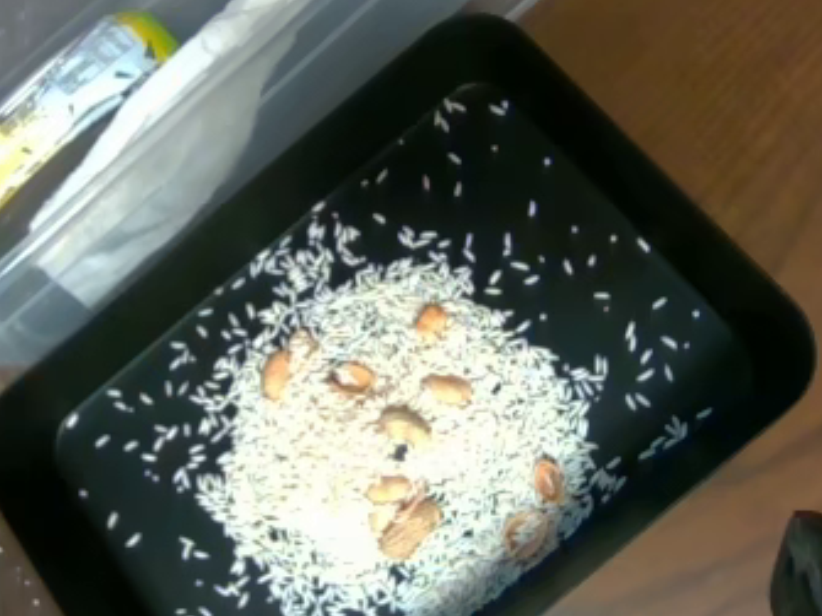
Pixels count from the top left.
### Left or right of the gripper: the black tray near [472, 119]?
right

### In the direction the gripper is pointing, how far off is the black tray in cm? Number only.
26.4

